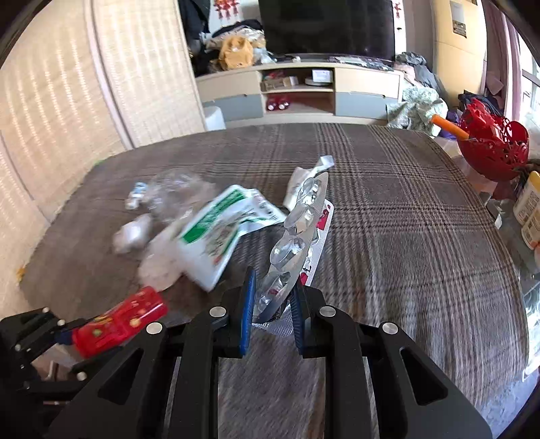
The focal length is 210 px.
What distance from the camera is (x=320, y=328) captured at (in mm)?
73

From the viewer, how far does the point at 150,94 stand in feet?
2.043

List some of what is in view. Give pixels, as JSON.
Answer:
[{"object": "clear blister pack", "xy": [297, 236]}]

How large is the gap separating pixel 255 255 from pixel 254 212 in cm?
4.3

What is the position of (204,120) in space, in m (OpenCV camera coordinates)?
(-0.358, -0.553, 0.998)

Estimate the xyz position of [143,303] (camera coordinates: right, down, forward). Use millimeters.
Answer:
(-97, 62, 130)

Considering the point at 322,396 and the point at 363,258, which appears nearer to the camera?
the point at 322,396

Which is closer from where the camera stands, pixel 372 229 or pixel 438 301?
pixel 438 301

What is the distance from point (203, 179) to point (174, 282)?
0.179 metres

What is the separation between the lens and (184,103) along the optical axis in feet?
2.704

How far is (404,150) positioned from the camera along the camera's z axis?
31.2 cm

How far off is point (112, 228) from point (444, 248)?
1.518 feet

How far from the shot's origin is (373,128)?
382mm

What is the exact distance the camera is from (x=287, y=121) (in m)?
1.352

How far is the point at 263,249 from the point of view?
0.208 m

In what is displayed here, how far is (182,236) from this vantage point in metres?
0.190

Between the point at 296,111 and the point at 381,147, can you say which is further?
the point at 296,111

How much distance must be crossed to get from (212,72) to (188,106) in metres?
0.612
